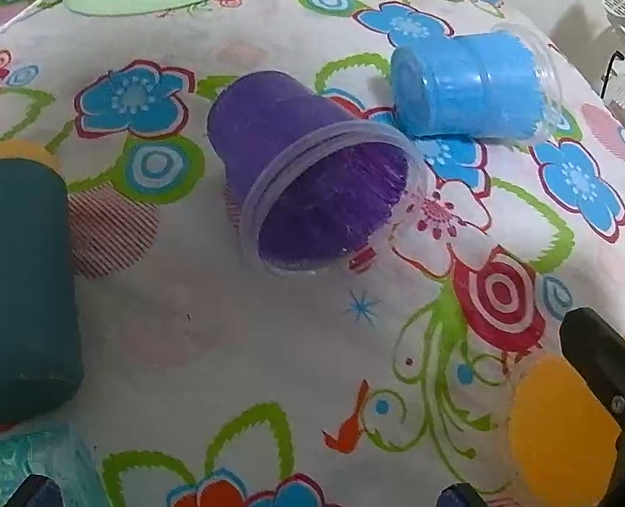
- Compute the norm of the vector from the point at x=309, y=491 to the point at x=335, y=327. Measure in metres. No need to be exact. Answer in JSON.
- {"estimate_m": 0.07}
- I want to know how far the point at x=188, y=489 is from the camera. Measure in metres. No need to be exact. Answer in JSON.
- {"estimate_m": 0.14}
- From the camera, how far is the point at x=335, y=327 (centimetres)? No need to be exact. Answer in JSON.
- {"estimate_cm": 19}
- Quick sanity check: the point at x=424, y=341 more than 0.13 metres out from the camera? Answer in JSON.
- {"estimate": true}
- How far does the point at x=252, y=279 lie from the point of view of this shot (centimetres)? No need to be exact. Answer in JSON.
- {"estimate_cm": 19}
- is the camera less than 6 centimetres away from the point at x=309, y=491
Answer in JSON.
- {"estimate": false}
